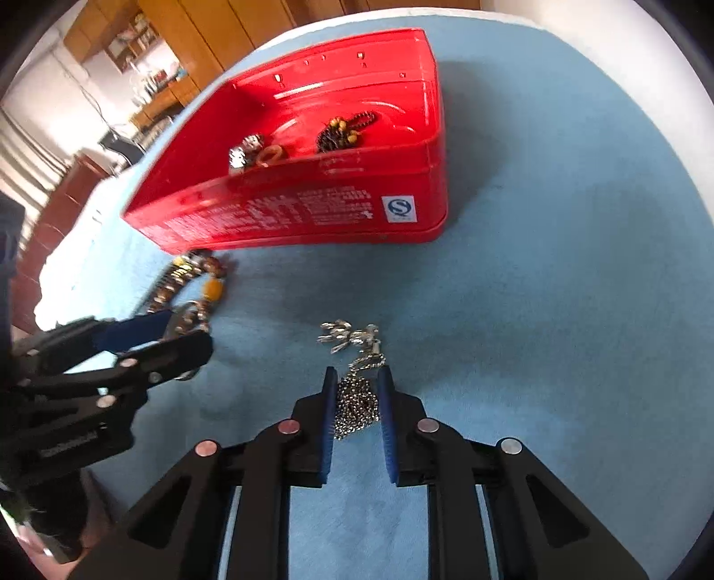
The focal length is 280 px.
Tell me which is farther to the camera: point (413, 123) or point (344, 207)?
point (413, 123)

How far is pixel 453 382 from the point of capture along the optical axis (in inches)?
4.47

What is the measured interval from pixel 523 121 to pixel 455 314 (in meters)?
0.187

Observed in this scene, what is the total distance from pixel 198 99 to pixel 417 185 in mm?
714

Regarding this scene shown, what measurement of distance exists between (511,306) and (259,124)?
31.0 cm

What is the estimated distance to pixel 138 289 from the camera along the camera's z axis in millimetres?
202

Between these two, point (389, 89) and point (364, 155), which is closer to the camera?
point (364, 155)

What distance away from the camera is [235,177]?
0.109 meters

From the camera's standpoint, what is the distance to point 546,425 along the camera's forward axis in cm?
9.4

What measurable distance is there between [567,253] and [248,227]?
0.604ft

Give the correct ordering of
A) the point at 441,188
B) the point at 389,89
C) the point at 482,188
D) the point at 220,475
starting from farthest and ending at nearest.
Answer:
the point at 389,89 → the point at 482,188 → the point at 441,188 → the point at 220,475

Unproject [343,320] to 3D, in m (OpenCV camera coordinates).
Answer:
(-0.008, 0.008, 0.137)

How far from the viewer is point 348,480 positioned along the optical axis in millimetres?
108

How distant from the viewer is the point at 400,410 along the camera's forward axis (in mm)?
86

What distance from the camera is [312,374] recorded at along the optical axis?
0.430 feet

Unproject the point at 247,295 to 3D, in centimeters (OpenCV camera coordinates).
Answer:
(-7.0, -0.6, 16.1)

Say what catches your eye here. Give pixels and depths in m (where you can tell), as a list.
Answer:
- silver chain necklace (357, 402)
- bead bracelet (197, 277)
- tin (286, 214): 0.134 m

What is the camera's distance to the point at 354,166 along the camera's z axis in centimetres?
9.8
